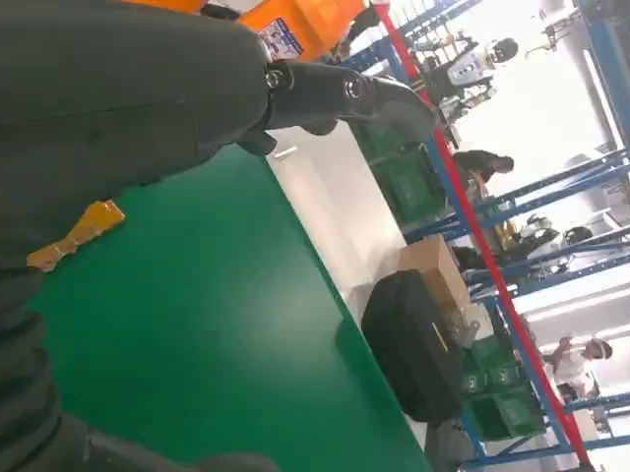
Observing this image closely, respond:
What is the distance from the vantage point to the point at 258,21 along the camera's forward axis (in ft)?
1.526

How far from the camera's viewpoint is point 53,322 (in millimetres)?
309

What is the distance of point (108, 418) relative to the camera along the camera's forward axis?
313 mm

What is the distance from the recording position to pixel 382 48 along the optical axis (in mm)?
2068
